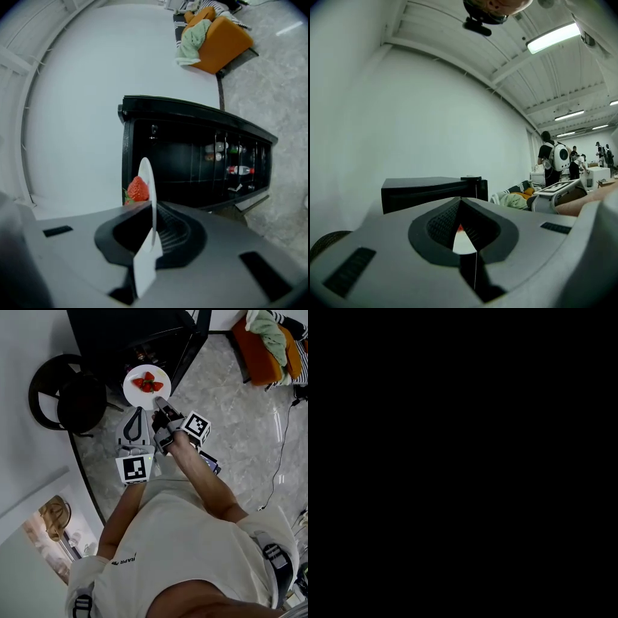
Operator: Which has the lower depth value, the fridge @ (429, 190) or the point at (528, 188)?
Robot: The fridge @ (429, 190)
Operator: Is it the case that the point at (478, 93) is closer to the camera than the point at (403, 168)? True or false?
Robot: False
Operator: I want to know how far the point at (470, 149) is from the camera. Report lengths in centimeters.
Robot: 116.6 cm
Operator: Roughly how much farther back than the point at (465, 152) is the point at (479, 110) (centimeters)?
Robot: 29.4 cm
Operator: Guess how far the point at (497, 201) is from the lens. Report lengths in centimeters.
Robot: 118.7 cm
